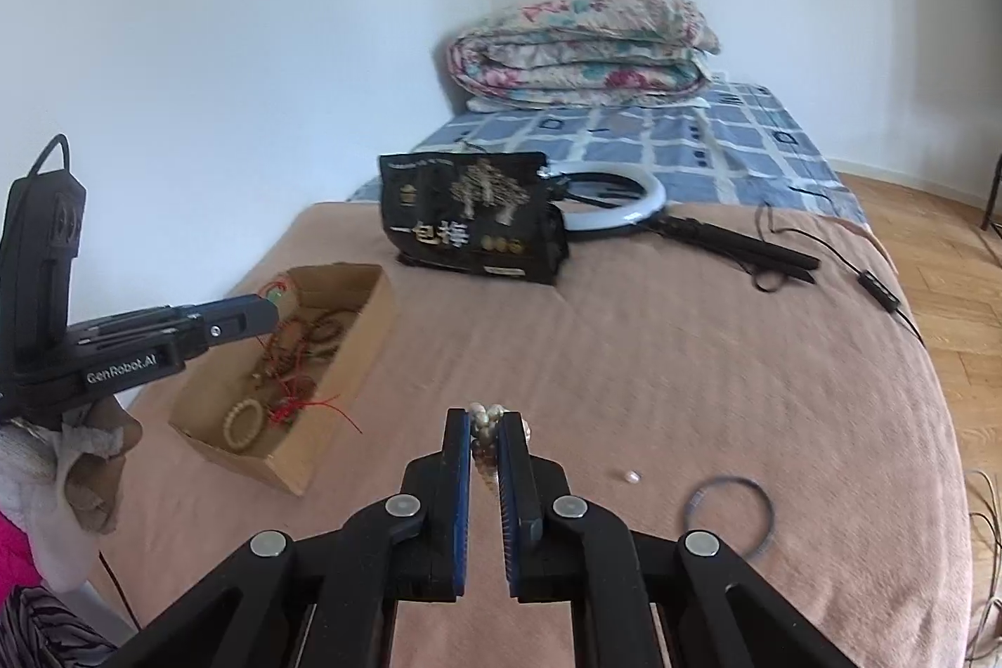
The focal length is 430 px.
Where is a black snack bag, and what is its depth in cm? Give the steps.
Position in the image: (458, 212)
Endpoints: (473, 153), (473, 273)
Size in the image = 273 - 153 = 120 px
Real size ~ 14.4 cm
Distance = focal length * real size / size in the image = 430 * 14.4 / 120 = 51.6 cm
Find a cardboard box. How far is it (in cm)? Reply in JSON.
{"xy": [282, 456], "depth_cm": 31.1}
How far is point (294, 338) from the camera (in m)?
0.499
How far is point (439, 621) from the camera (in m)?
0.236
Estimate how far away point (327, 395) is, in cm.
35.9
